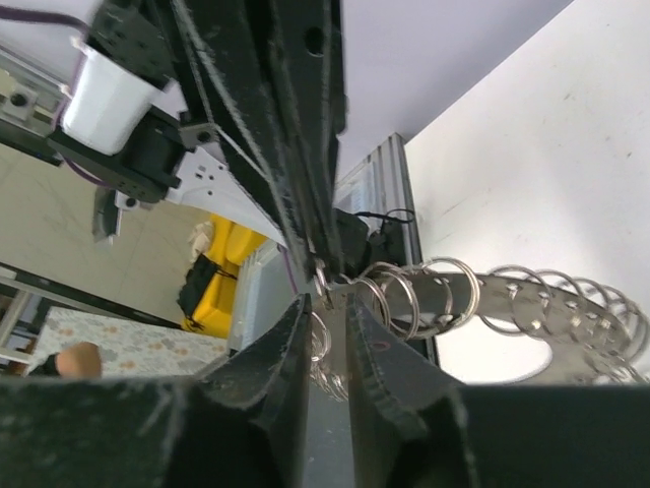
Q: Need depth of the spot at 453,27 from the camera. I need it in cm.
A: It's 66.1 cm away.
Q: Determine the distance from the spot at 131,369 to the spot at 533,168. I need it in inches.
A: Roughly 97.0 in.
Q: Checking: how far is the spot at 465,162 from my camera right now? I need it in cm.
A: Approximately 64.0 cm.
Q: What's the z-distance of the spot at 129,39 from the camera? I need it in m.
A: It's roughly 0.284 m from the lens.
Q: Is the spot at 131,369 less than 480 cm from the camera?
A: yes
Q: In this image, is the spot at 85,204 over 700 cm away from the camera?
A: no
